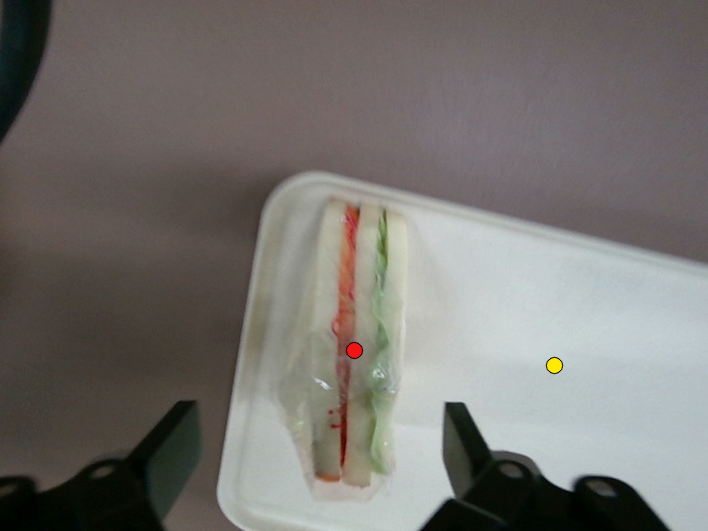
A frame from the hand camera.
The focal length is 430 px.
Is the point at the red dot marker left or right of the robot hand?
Right.

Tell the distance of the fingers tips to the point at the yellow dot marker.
18.1cm.

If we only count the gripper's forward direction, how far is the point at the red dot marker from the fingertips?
4.5cm.

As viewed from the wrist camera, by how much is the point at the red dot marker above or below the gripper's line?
Up 0.7cm.

